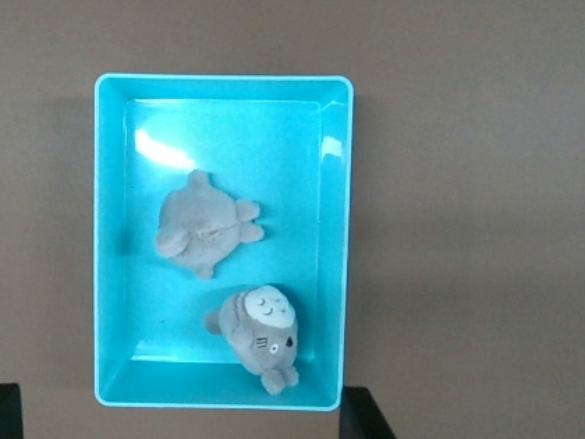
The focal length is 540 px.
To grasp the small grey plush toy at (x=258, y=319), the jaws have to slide right.
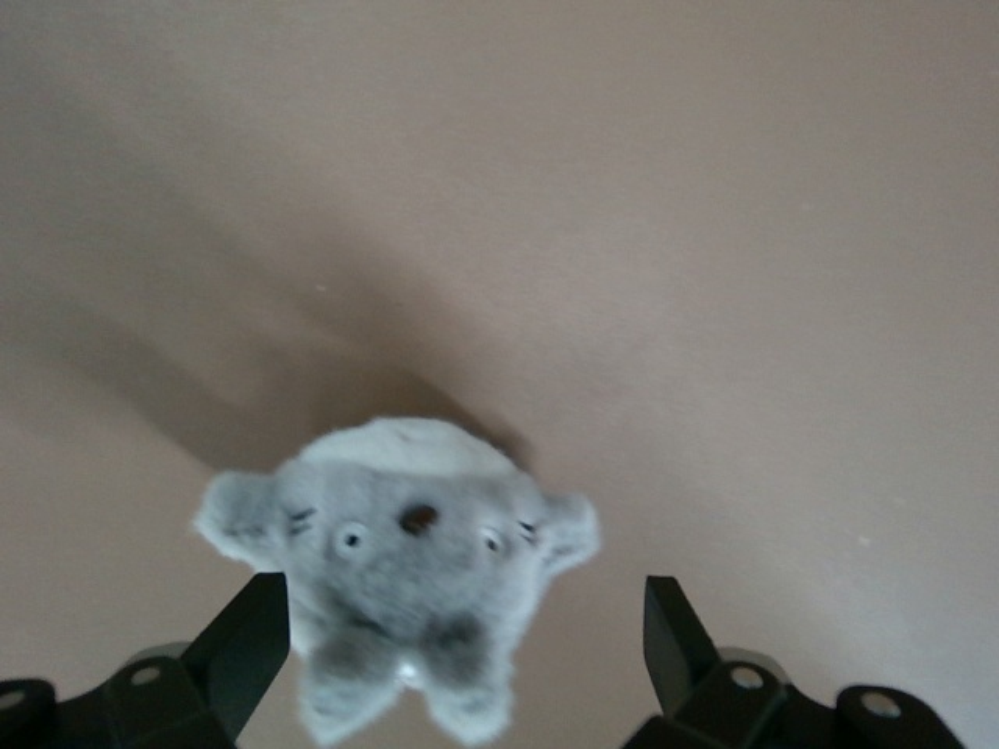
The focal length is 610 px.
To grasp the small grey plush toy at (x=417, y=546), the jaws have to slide left.
